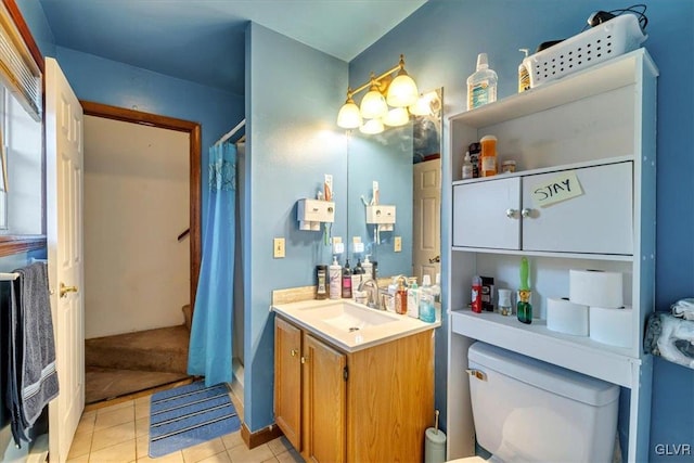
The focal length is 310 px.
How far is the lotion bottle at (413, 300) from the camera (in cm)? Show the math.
Edge pixels: (413, 276), (413, 317)
True span ~ 20.9 cm
Span in pixels = 317 - 276 = 41 px
Depth = focal length * true span / span in pixels = 310 * 20.9 / 41 = 158.0 cm
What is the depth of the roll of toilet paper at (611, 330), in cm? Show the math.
Edge pixels: (589, 327), (632, 327)
True span ~ 12.7 cm
Span in pixels = 632 - 589 = 43 px
Depth = focal length * true span / span in pixels = 310 * 12.7 / 43 = 91.6 cm
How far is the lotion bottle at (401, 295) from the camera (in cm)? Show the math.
Edge pixels: (401, 275), (400, 314)
True span ~ 20.6 cm
Span in pixels = sqrt((401 - 400)**2 + (314 - 275)**2) = 39 px
Depth = focal length * true span / span in pixels = 310 * 20.6 / 39 = 163.7 cm
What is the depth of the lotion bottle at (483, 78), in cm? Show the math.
Edge pixels: (481, 53), (481, 106)
True span ~ 21.2 cm
Span in pixels = 106 - 53 = 53 px
Depth = focal length * true span / span in pixels = 310 * 21.2 / 53 = 124.0 cm
